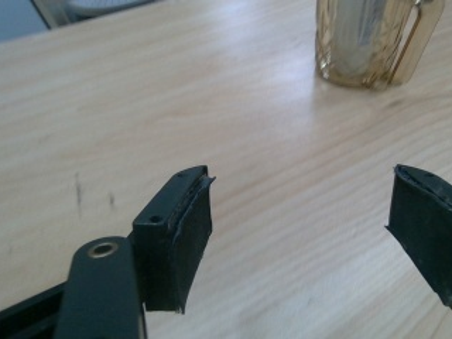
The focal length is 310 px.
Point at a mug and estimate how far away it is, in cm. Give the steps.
Position in the image: (365, 43)
Endpoints: (315, 45), (425, 45)
Span in pixels = 425 - 315 = 110 px
True span: about 9.0 cm
Depth = focal length * true span / span in pixels = 310 * 9.0 / 110 = 25.4 cm
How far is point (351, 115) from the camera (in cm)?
25.2
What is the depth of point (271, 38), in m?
0.336
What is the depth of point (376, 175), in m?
0.213
